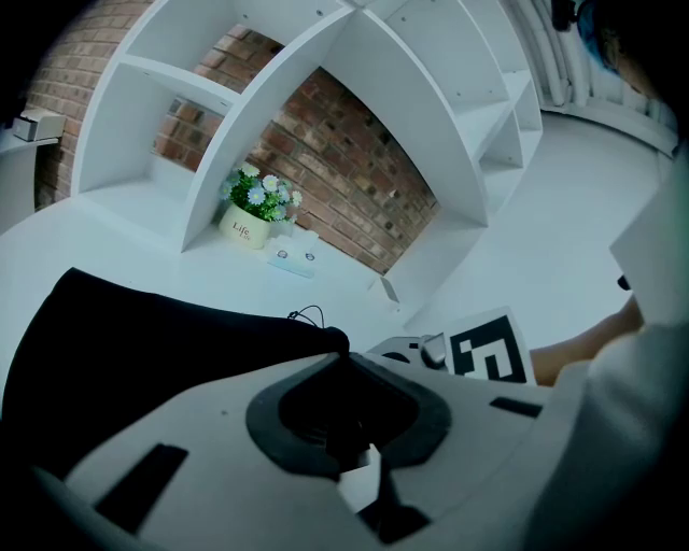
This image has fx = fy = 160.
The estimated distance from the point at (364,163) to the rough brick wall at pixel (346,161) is 68 mm.
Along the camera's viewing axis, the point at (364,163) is 507 mm out.
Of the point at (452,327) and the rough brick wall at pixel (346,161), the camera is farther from the rough brick wall at pixel (346,161).
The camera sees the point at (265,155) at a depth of 399 mm.
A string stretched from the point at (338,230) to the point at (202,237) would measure 457 mm.
